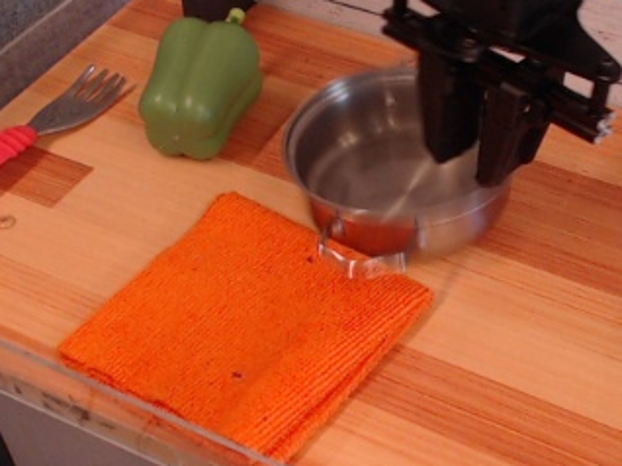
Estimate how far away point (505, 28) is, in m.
0.412
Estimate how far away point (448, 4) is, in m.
0.428
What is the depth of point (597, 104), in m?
0.414
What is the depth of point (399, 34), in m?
0.458
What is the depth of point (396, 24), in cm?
45.7
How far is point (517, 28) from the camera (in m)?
0.412
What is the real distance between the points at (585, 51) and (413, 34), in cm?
7.4
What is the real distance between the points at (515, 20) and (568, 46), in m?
0.021
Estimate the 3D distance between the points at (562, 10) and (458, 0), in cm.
3.9
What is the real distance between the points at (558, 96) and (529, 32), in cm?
2.5
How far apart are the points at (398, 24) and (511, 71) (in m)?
0.053
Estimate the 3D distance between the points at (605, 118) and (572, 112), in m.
0.012
